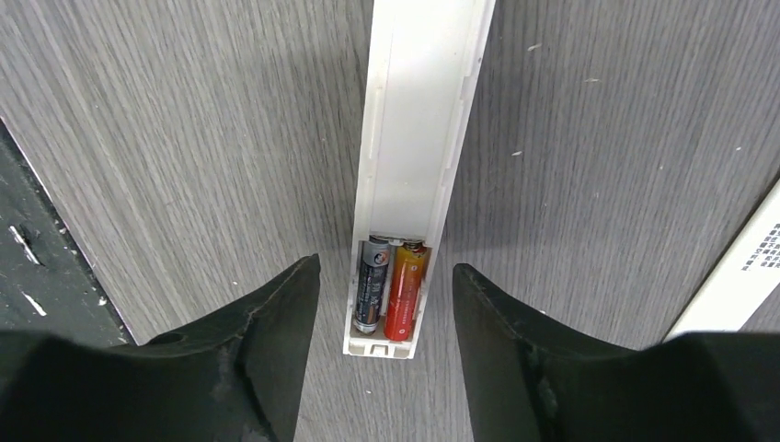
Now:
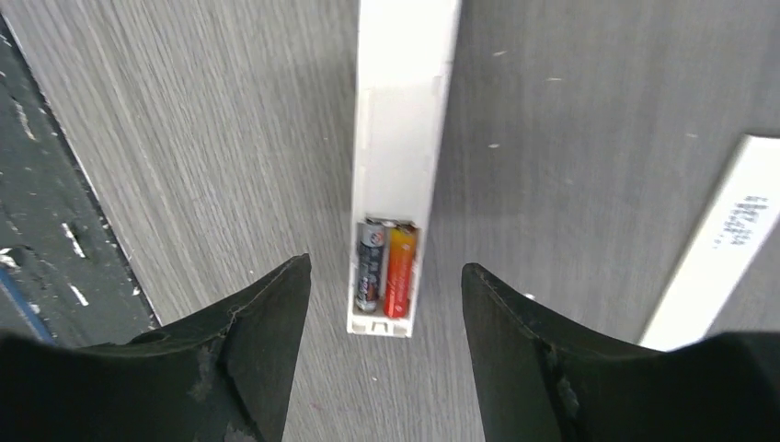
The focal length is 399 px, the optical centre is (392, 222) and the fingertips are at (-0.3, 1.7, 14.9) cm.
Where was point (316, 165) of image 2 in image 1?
[311, 168]
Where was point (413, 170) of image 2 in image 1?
[426, 183]
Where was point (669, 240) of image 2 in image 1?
[697, 258]
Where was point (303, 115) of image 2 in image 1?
[297, 111]
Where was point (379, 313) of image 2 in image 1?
[379, 335]
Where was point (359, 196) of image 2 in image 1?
[362, 210]
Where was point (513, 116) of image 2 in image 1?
[542, 120]
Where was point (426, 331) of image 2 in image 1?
[427, 346]
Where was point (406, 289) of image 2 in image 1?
[410, 311]
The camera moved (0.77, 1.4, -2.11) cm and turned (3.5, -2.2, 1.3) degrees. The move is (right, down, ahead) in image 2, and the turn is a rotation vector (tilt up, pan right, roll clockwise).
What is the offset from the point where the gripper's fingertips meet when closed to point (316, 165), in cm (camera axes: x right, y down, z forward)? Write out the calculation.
Same point in image 1: (311, 168)
Lens distortion: small
With the camera's turn undone = (311, 168) rotated by (-3.5, 2.2, -1.3) degrees = (326, 195)
Shift in y = 195 - 165 = 30 px
Pixels from centre = 195 - 222 = -27 px
Depth = (focal length * move down - pixels from centre * move ahead) / shift = (399 * 1.4 - (-27) * (-2.11)) / 30 = (558.6 - 56.97) / 30 = 501.63 / 30 = 16.7 cm
Right of the camera = (x - centre x) * depth / focal length = (316 - 392) * 16.7 / 399 = -3.2 cm
Down from the camera = (y - centre y) * depth / focal length = (165 - 222) * 16.7 / 399 = -2.4 cm
From the fingertips = (right, down, depth) - fingertips = (-3.2, -2.4, 16.7) - (-0.3, 1.7, 14.9) = (-2.9, -4.1, 1.8) cm
If I closed now, would that point be between the fingertips? no
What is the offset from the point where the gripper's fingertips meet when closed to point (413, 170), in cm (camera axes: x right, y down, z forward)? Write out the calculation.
Same point in image 1: (426, 183)
Lens distortion: small
With the camera's turn undone = (426, 183) rotated by (-3.5, 2.2, -1.3) degrees = (441, 206)
Shift in y = 206 - 170 = 36 px
Pixels from centre = 206 - 222 = -16 px
Depth = (focal length * move down - pixels from centre * move ahead) / shift = (399 * 1.4 - (-16) * (-2.11)) / 36 = (558.6 - 33.76) / 36 = 524.84 / 36 = 14.6 cm
Right of the camera = (x - centre x) * depth / focal length = (413 - 392) * 14.6 / 399 = 0.8 cm
Down from the camera = (y - centre y) * depth / focal length = (170 - 222) * 14.6 / 399 = -1.9 cm
From the fingertips = (right, down, depth) - fingertips = (0.8, -1.9, 14.6) - (-0.3, 1.7, 14.9) = (1.1, -3.6, -0.3) cm
If I closed now, would that point be between the fingertips? no
